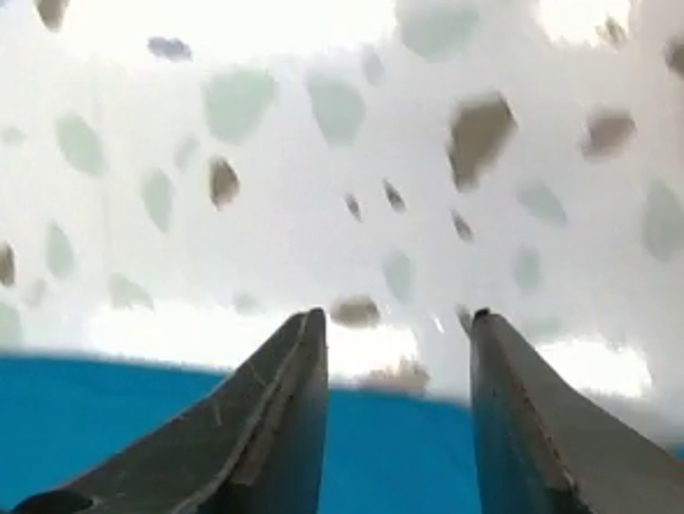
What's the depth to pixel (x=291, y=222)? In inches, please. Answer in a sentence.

Pixel (x=291, y=222) has a depth from the camera of 10.0 inches.

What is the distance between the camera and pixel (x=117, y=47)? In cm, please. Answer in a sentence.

Along the camera's viewing axis, pixel (x=117, y=47) is 26.0 centimetres out.

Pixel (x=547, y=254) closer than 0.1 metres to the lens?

no

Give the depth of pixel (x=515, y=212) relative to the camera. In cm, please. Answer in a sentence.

The distance from the camera to pixel (x=515, y=212) is 23.3 centimetres.

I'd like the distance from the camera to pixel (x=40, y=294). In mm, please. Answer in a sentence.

Seen from the camera, pixel (x=40, y=294) lies at a depth of 290 millimetres.

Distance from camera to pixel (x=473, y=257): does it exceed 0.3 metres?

no

